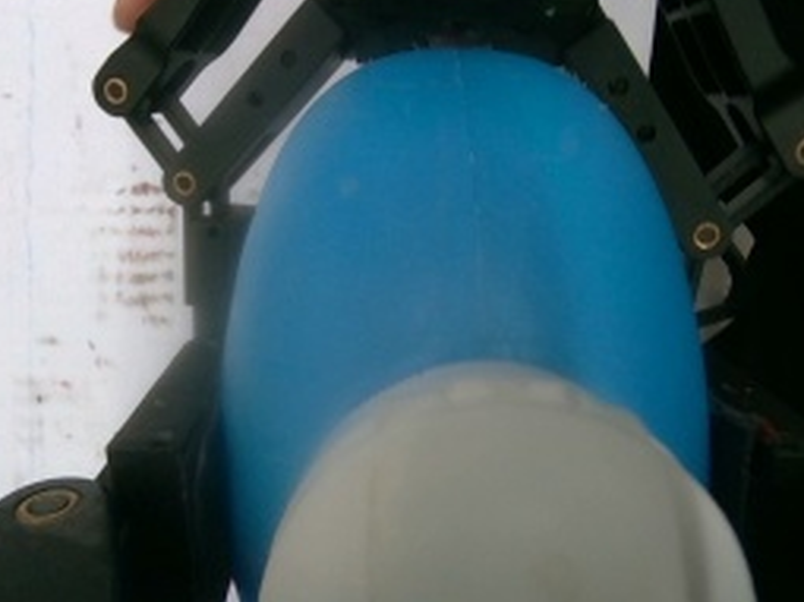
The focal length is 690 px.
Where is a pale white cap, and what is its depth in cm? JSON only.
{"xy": [509, 568], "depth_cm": 4.6}
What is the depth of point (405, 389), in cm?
5.4
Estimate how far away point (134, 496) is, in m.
0.07
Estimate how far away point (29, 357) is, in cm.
36.0
